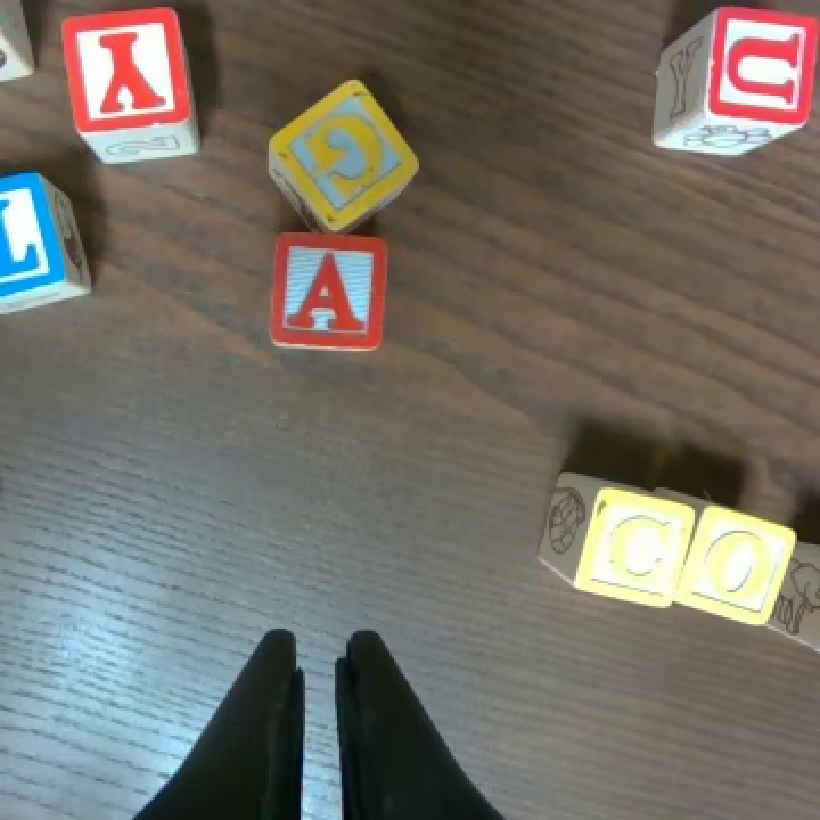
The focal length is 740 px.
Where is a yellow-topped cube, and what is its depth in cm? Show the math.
Position in the image: (342, 160)
Edge pixels: (291, 199), (391, 124)
Size in the image = √((391 - 291)² + (199 - 124)²) = 125 px
Physical size ≈ 3.3 cm
Depth = focal length × physical size / size in the image = 740 × 3.3 / 125 = 19.5 cm
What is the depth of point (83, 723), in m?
0.233
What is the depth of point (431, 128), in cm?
22.7
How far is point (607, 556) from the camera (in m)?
0.209
